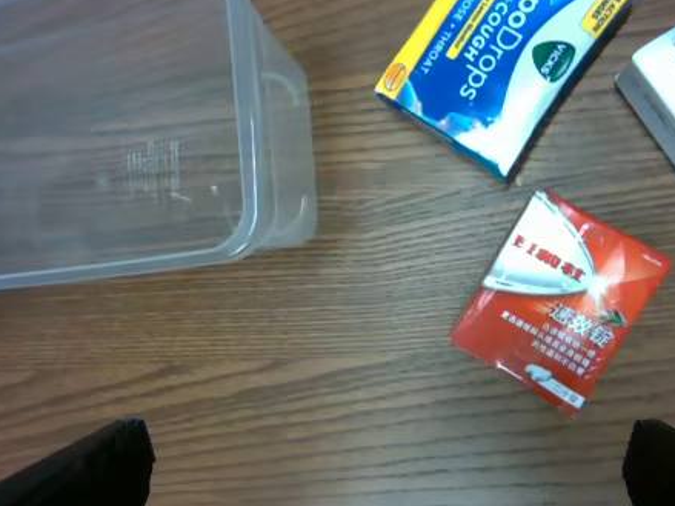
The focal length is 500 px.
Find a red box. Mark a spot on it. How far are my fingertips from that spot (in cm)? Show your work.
Where the fingertips would meet: at (380, 447), depth ≈ 9.5 cm
Red box: at (575, 276), depth ≈ 23.3 cm
Forward = object depth - fingertip depth = 23.3 - 9.5 = 13.8 cm
Right of the fingertips ≈ 9.1 cm
Down from the fingertips ≈ -2.9 cm
Total distance = √(forward² + right² + down²) = √(13.8² + 9.1² + (-2.9)²) = 16.8 cm
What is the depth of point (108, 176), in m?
0.329
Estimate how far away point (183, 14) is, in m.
0.316
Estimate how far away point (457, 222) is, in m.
0.278
